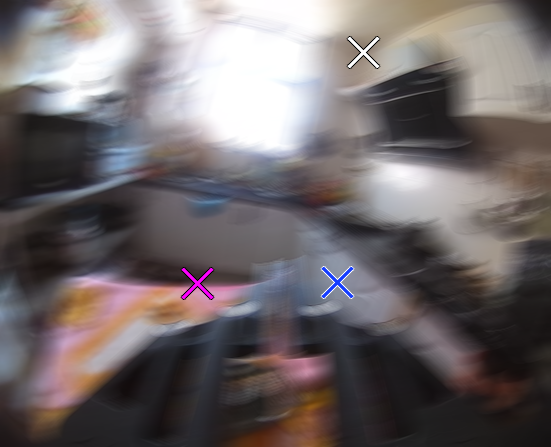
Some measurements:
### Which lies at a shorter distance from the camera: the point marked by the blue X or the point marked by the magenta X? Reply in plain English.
Looking at the point marked by the blue X and the point marked by the magenta X, what sits nearer the lens is the point marked by the blue X.

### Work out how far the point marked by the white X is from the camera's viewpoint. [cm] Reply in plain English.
Seen from the camera, the point marked by the white X lies at a depth of 183 cm.

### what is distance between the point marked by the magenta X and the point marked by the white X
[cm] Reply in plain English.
The Euclidean distance from the point marked by the magenta X to the point marked by the white X measures 306 cm.

